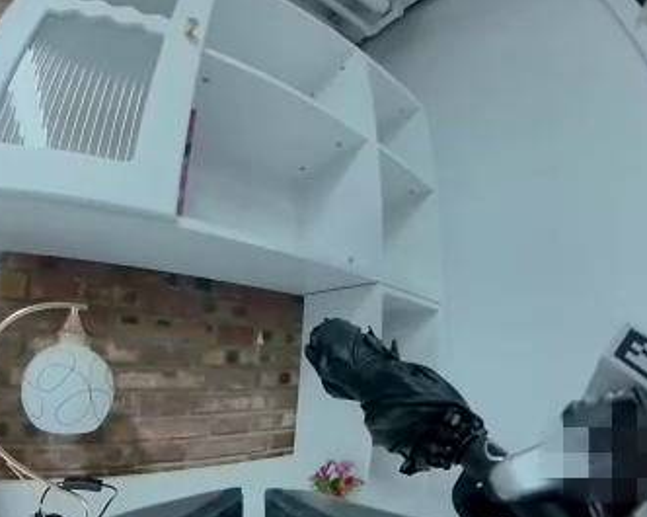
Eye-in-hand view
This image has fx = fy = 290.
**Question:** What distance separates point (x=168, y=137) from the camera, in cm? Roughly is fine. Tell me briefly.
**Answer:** Point (x=168, y=137) lies at roughly 35 centimetres from the camera.

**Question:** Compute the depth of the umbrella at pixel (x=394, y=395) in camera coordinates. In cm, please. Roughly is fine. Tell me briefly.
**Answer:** Measured from the camera, the umbrella at pixel (x=394, y=395) is 23 centimetres away.

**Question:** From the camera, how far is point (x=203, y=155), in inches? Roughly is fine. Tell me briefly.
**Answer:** Point (x=203, y=155) has a depth from the camera of 26 inches.

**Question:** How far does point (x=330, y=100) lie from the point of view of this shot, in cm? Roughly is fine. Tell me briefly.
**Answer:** In camera coordinates, point (x=330, y=100) has a depth of 85 centimetres.

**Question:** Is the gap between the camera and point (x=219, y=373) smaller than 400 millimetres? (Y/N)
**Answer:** N

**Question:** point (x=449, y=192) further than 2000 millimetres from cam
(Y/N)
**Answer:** N

